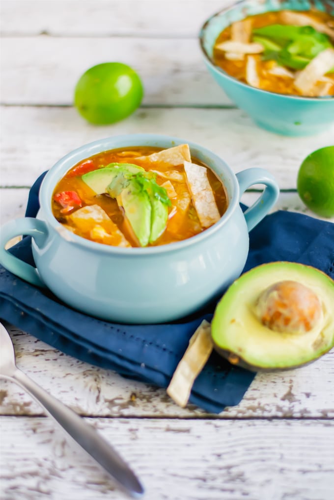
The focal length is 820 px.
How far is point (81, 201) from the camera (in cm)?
50.0
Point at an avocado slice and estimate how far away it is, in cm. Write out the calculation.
Position in the image: (136, 210)
Edge pixels: (129, 181), (146, 245)
Size in the image = sqrt((146 - 129)^2 + (245 - 181)^2) = 66 px
Real size ≈ 3.8 cm
Distance = focal length * real size / size in the image = 820 * 3.8 / 66 = 47.2 cm
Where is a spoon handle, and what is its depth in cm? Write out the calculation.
Position in the image: (82, 435)
Edge pixels: (15, 370), (143, 492)
Size in the image = sqrt((143 - 15)^2 + (492 - 370)^2) = 177 px
Real size ≈ 9.4 cm
Distance = focal length * real size / size in the image = 820 * 9.4 / 177 = 43.5 cm
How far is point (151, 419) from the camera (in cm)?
45.9
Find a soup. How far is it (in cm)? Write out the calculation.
Position in the image: (139, 196)
Edge pixels: (52, 201), (225, 193)
Size in the image = sqrt((225 - 52)^2 + (201 - 193)^2) = 173 px
Real size ≈ 10.4 cm
Distance = focal length * real size / size in the image = 820 * 10.4 / 173 = 49.3 cm
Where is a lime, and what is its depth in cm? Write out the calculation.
Position in the image: (108, 93)
Edge pixels: (75, 106), (140, 79)
Size in the image = sqrt((140 - 75)^2 + (106 - 79)^2) = 70 px
Real size ≈ 5.9 cm
Distance = focal length * real size / size in the image = 820 * 5.9 / 70 = 69.1 cm
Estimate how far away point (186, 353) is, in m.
0.465
